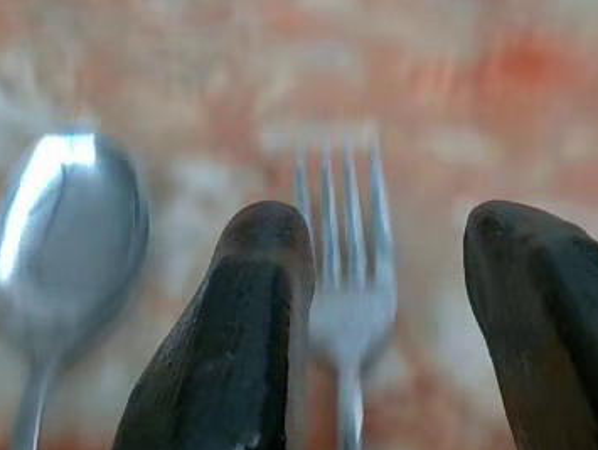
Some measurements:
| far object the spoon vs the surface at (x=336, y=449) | the spoon |
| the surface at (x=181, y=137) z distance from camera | 19.6 cm |
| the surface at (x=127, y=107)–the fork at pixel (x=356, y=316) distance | 10.5 cm |
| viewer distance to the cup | no cup visible |
